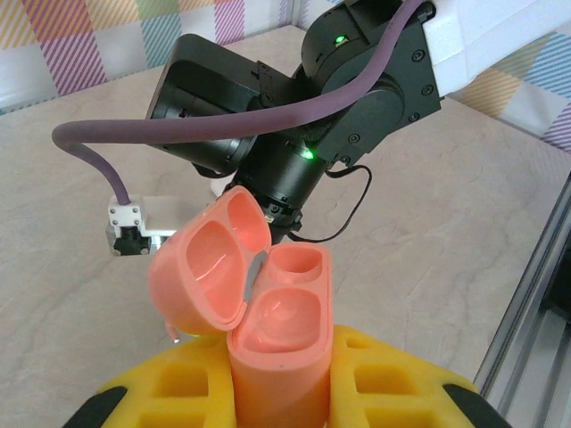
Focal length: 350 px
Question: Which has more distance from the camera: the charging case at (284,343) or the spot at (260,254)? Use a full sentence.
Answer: Between the spot at (260,254) and the charging case at (284,343), the greater distance from the camera belongs to the spot at (260,254).

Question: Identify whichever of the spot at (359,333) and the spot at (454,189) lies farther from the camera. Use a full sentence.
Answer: In terms of distance to the camera, between the spot at (359,333) and the spot at (454,189) the larger belongs to the spot at (454,189).

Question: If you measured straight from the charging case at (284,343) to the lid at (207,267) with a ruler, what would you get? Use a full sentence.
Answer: The charging case at (284,343) and the lid at (207,267) sit about 0.023 m from each other.

